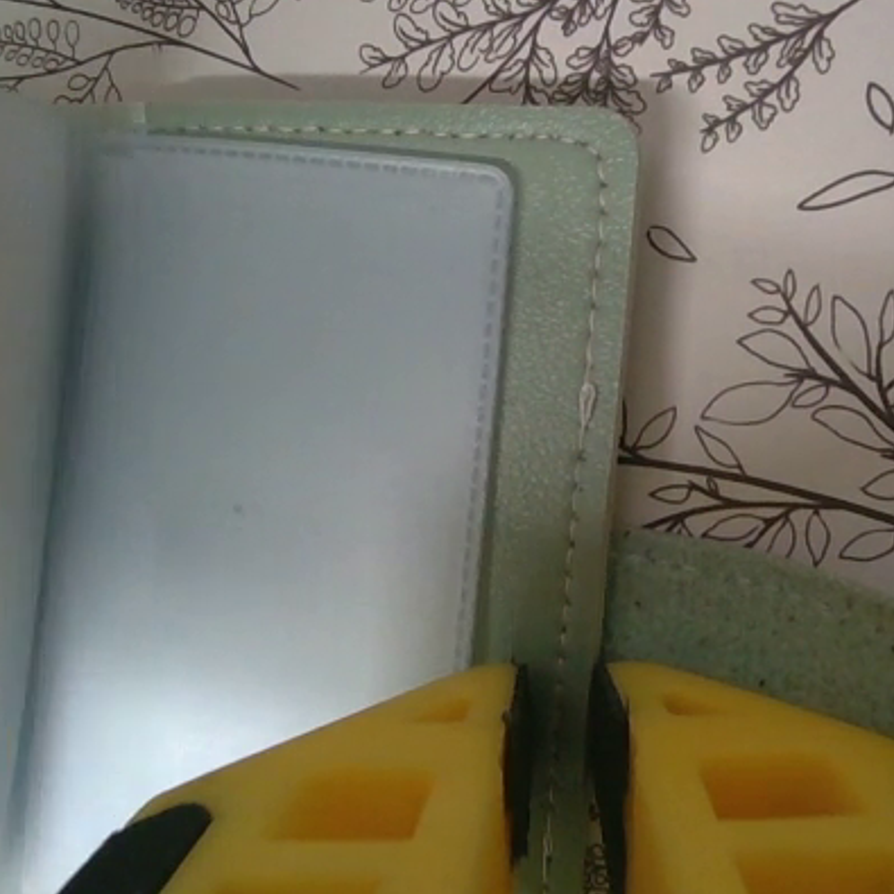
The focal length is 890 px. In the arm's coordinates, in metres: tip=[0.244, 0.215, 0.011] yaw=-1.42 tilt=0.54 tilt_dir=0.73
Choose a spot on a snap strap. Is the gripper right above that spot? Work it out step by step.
Snap strap: pixel (890, 637)
Going straight down, the gripper lands at: (567, 700)
Error right in the picture ≈ 0.033 m
Error up in the picture ≈ 0.010 m
Picture right, in the arm's axes = (cos(yaw), sin(yaw)) = (cos(-1.42), sin(-1.42)) = (0.150, -0.989)
Picture up, in the arm's axes = (-sin(yaw), cos(yaw)) = (0.989, 0.150)
Move = error right * picture right + error up * picture up = 0.033 * (0.150, -0.989) + 0.010 * (0.989, 0.150) = (0.015, -0.031) m
Goal = tip + move = (0.244, 0.215) + (0.015, -0.031) = (0.259, 0.184) m
Distance to move = sqrt(0.015^2 + (-0.031)^2) = 0.034 m
Lined up (within 0.02 m)? 0.034 >= 0.02, so no
